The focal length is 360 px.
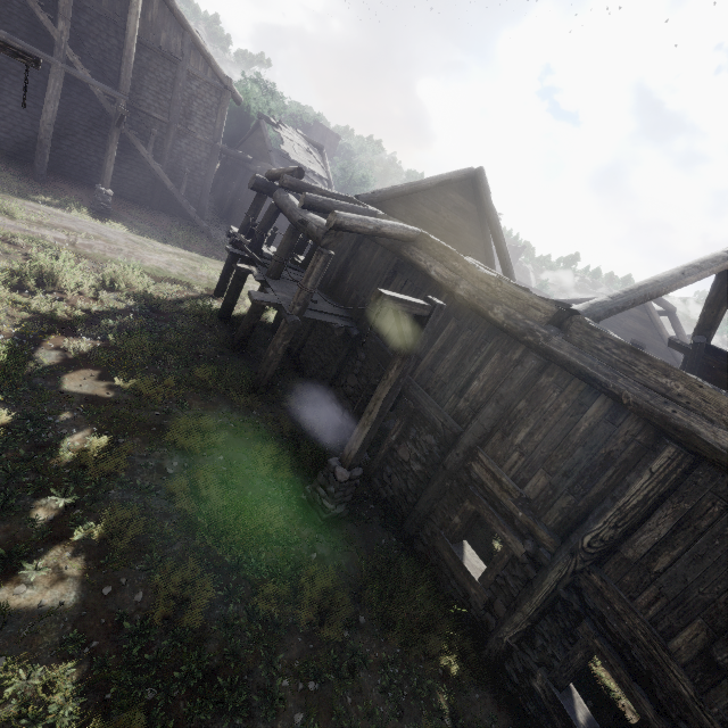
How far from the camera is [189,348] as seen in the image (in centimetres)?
1077

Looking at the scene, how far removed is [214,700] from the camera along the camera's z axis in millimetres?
4195

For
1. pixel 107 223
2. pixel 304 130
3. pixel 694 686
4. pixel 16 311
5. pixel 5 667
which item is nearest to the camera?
pixel 5 667

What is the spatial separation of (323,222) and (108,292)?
7664mm

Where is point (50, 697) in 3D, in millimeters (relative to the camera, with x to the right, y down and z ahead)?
(-3161, 3368, 3672)

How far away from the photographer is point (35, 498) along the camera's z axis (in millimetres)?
5297

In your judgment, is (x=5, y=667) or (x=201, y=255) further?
(x=201, y=255)

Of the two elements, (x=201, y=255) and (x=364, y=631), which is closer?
(x=364, y=631)

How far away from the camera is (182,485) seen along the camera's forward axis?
6379 mm

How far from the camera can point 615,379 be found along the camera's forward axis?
546cm

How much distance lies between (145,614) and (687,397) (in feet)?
25.0

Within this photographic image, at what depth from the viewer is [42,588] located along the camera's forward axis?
444 centimetres

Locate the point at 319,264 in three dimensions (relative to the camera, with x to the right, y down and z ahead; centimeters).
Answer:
(-108, -239, 876)

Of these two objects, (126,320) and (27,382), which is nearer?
(27,382)

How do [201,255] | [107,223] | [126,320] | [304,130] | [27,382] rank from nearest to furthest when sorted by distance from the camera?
[27,382] < [126,320] < [107,223] < [201,255] < [304,130]

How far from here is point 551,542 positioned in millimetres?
5766

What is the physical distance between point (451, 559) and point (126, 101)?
2311 centimetres

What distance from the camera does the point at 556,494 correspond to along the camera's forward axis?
5863mm

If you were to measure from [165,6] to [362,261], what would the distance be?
18.8 metres

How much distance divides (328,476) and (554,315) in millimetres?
5143

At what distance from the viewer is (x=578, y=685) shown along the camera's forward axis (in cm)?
657

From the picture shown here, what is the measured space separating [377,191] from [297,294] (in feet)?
21.1

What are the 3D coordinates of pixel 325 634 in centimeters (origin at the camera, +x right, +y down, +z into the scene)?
(-57, 403, 543)
